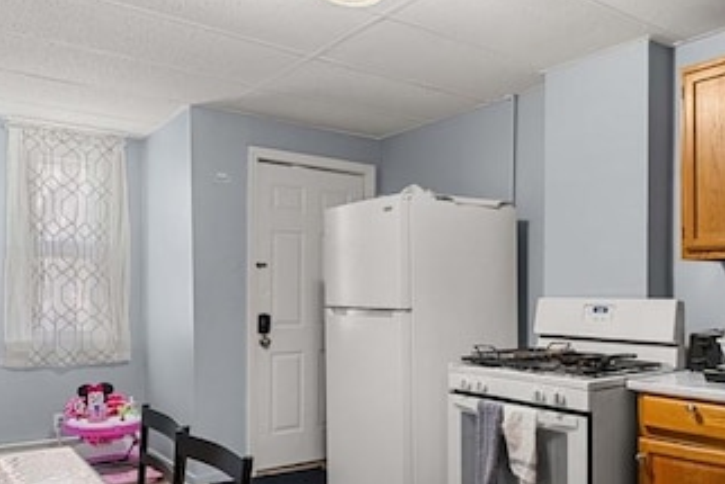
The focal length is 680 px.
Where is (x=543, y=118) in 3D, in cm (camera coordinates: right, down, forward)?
(98, -65, 360)

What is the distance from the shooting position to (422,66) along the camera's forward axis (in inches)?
135

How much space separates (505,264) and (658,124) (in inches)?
42.7

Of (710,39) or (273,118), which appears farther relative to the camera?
(273,118)

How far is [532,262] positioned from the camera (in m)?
3.67

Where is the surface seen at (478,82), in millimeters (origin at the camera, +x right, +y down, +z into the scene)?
(630, -834, 3630)

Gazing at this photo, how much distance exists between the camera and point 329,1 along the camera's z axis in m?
2.59

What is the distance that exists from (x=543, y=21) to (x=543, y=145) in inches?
35.5

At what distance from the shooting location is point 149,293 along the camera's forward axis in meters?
5.11

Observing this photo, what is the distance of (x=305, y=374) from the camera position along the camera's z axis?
14.9ft

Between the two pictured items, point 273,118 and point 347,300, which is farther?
point 273,118

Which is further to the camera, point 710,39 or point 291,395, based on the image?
point 291,395

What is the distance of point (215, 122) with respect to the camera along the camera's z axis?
14.5ft

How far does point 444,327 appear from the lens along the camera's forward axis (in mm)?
3343

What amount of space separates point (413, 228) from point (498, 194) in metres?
0.87

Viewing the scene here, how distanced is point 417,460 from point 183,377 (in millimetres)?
1819

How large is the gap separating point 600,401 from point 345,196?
2.87 m

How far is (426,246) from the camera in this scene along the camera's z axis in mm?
3311

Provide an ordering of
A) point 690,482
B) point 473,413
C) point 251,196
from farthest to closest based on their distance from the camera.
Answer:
point 251,196 > point 473,413 > point 690,482

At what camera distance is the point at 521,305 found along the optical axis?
373cm

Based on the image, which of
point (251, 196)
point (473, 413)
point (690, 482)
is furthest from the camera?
point (251, 196)

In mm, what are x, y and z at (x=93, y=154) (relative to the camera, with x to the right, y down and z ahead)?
(-1815, -580, 5098)

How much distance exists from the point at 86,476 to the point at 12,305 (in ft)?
10.9
